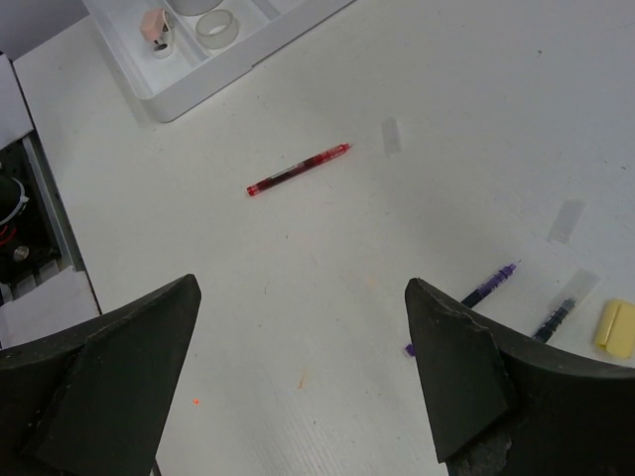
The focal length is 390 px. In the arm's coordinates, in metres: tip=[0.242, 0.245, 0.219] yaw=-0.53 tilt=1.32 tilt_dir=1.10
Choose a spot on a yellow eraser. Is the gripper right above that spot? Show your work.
Yellow eraser: pixel (617, 329)
Where the gripper would land: (356, 360)
Error right in the image ~ 0.197 m
Error up in the image ~ 0.016 m
Image right, in the arm's axes = (cos(yaw), sin(yaw)) = (cos(-0.53), sin(-0.53)) = (0.863, -0.506)
Image up, in the arm's axes = (-sin(yaw), cos(yaw)) = (0.506, 0.863)
Move = error right * image right + error up * image up = 0.197 * (0.863, -0.506) + 0.016 * (0.506, 0.863) = (0.178, -0.086) m
Target = tip + move = (0.242, 0.245) + (0.178, -0.086) = (0.420, 0.159) m
Length of the move = sqrt(0.178**2 + (-0.086)**2) = 0.198 m
Lined up (within 0.02 m)? 0.198 >= 0.02, so no
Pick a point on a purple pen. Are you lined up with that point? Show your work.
Purple pen: pixel (489, 283)
Where the gripper would land: (356, 360)
Error right in the image ~ 0.115 m
Error up in the image ~ 0.059 m
Image right, in the arm's axes = (cos(yaw), sin(yaw)) = (cos(-0.53), sin(-0.53)) = (0.863, -0.506)
Image up, in the arm's axes = (-sin(yaw), cos(yaw)) = (0.506, 0.863)
Move = error right * image right + error up * image up = 0.115 * (0.863, -0.506) + 0.059 * (0.506, 0.863) = (0.129, -0.007) m
Target = tip + move = (0.242, 0.245) + (0.129, -0.007) = (0.371, 0.238) m
Length of the move = sqrt(0.129**2 + (-0.007)**2) = 0.129 m
Lined up (within 0.02 m)? 0.129 >= 0.02, so no
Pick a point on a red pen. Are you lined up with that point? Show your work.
Red pen: pixel (298, 170)
Where the gripper would land: (356, 360)
Error right in the image ~ -0.053 m
Error up in the image ~ 0.191 m
Image right, in the arm's axes = (cos(yaw), sin(yaw)) = (cos(-0.53), sin(-0.53)) = (0.863, -0.506)
Image up, in the arm's axes = (-sin(yaw), cos(yaw)) = (0.506, 0.863)
Move = error right * image right + error up * image up = -0.053 * (0.863, -0.506) + 0.191 * (0.506, 0.863) = (0.051, 0.192) m
Target = tip + move = (0.242, 0.245) + (0.051, 0.192) = (0.293, 0.437) m
Length of the move = sqrt(0.051**2 + 0.192**2) = 0.199 m
Lined up (within 0.02 m)? 0.199 >= 0.02, so no
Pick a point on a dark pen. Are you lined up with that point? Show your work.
Dark pen: pixel (556, 317)
Where the gripper would land: (356, 360)
Error right in the image ~ 0.160 m
Error up in the image ~ 0.029 m
Image right, in the arm's axes = (cos(yaw), sin(yaw)) = (cos(-0.53), sin(-0.53)) = (0.863, -0.506)
Image up, in the arm's axes = (-sin(yaw), cos(yaw)) = (0.506, 0.863)
Move = error right * image right + error up * image up = 0.160 * (0.863, -0.506) + 0.029 * (0.506, 0.863) = (0.153, -0.056) m
Target = tip + move = (0.242, 0.245) + (0.153, -0.056) = (0.395, 0.189) m
Length of the move = sqrt(0.153**2 + (-0.056)**2) = 0.163 m
Lined up (within 0.02 m)? 0.163 >= 0.02, so no
